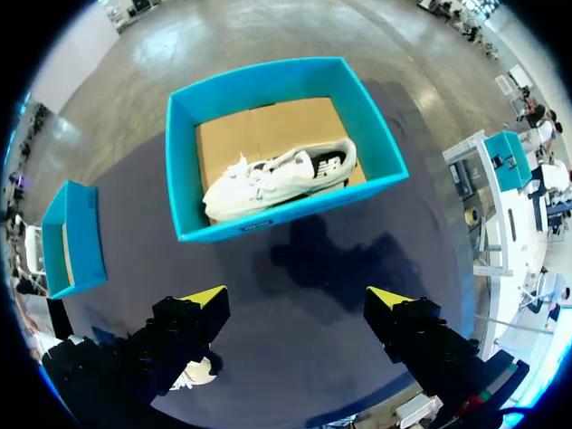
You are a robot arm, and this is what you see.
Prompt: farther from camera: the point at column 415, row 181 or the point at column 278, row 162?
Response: the point at column 415, row 181

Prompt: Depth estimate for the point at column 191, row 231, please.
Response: 278mm

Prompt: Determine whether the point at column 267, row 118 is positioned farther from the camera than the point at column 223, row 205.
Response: yes

